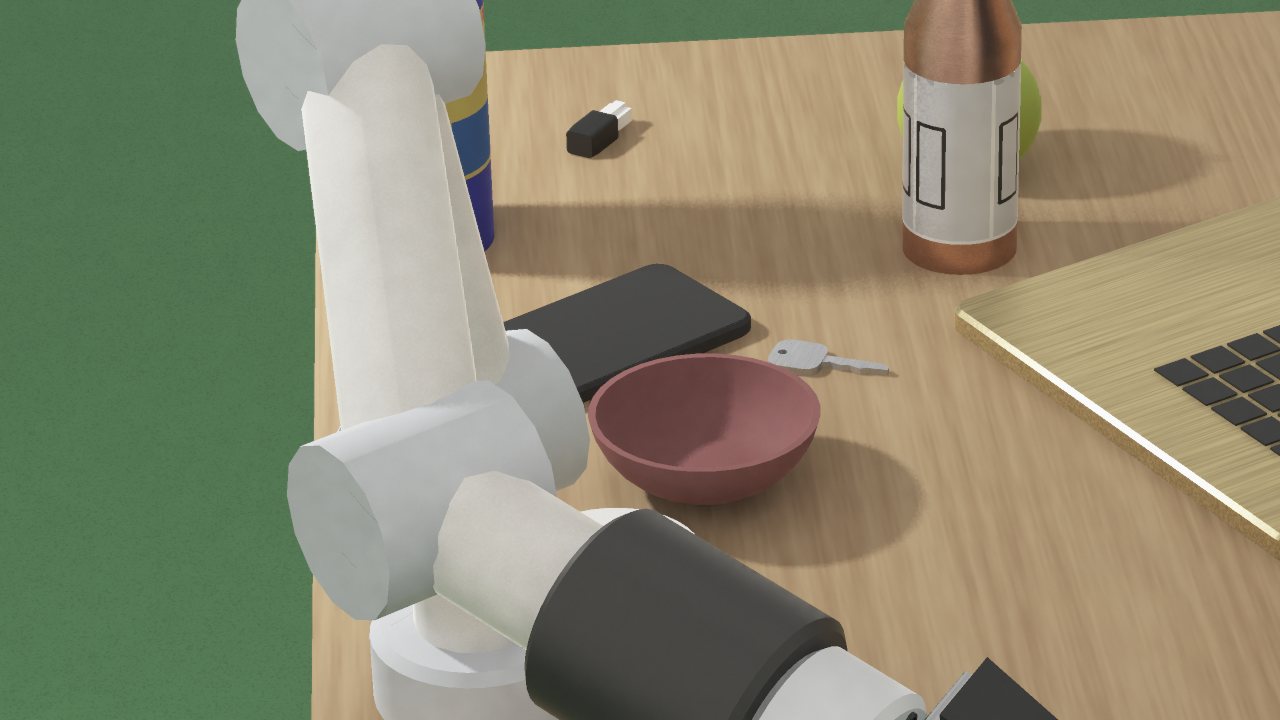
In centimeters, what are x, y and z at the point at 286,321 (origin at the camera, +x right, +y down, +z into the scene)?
(-26.8, -2.9, 309.9)

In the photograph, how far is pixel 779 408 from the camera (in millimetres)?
1661

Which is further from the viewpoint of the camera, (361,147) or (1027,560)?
(1027,560)

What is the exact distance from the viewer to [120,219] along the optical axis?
10.663 feet

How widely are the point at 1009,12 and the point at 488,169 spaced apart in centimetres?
24.2

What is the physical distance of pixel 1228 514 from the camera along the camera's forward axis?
160.3 cm

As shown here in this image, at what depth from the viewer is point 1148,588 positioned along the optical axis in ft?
5.152

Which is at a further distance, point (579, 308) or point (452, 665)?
point (579, 308)

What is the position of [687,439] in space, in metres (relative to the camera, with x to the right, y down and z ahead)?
(0.019, 0.032, 1.668)

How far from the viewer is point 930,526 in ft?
5.292

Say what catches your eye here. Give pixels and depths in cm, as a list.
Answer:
- key [816, 359]: 172.3 cm

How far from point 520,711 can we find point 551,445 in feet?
0.334

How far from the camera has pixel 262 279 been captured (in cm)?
315.7

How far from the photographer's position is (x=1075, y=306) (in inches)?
68.49

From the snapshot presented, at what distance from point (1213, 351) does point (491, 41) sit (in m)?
1.874

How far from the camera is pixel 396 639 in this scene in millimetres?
1490

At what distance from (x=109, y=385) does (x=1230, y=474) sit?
5.040 ft

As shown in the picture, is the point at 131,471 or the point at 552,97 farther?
the point at 131,471
